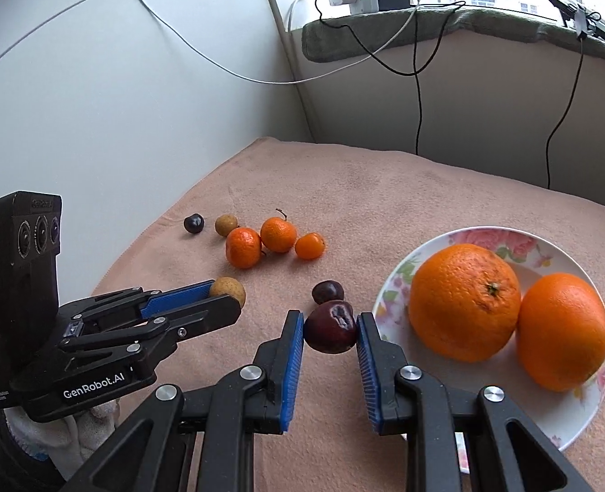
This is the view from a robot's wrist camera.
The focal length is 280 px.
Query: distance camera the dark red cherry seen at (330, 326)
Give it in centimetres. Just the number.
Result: 11.1
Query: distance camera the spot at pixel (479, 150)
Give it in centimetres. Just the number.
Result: 36.8
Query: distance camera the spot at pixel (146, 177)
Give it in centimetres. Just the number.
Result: 36.4
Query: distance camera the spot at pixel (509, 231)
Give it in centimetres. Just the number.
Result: 17.6
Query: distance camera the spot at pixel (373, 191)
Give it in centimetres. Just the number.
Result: 30.0
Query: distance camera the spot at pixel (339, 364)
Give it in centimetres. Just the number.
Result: 18.4
